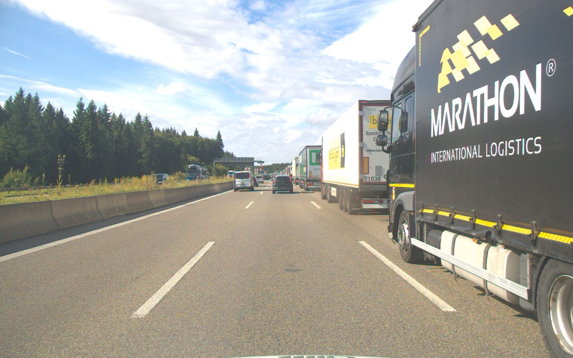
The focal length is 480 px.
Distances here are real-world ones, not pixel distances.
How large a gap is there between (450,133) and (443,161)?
40 centimetres

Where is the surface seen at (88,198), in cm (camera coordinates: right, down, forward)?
(-682, 63, 1670)

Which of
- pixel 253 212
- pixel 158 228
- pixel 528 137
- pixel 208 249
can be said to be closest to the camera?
pixel 528 137

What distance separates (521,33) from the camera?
453 cm

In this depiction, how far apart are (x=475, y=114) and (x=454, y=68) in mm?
1000

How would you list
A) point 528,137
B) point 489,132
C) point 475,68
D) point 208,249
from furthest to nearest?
1. point 208,249
2. point 475,68
3. point 489,132
4. point 528,137

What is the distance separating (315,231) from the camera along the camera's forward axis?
13.4 metres

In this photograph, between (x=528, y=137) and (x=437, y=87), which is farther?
(x=437, y=87)

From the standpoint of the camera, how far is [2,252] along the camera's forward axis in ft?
31.7

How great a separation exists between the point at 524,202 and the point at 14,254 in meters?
9.10

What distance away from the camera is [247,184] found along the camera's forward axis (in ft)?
159

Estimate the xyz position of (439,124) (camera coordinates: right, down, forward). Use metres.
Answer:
(2.15, -0.73, 6.77)

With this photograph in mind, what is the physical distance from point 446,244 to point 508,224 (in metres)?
2.11

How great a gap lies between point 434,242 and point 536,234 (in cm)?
306

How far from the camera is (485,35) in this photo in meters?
5.39

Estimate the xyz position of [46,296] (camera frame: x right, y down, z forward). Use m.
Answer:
(-3.03, 1.42, 6.16)

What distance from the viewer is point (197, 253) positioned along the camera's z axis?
31.2 feet

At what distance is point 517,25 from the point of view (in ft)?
15.2

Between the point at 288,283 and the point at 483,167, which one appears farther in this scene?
the point at 288,283

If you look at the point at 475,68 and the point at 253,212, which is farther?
the point at 253,212

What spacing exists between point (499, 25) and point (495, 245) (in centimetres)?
227

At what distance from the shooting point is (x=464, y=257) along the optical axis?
6049 mm

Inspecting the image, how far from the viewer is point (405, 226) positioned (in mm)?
8745
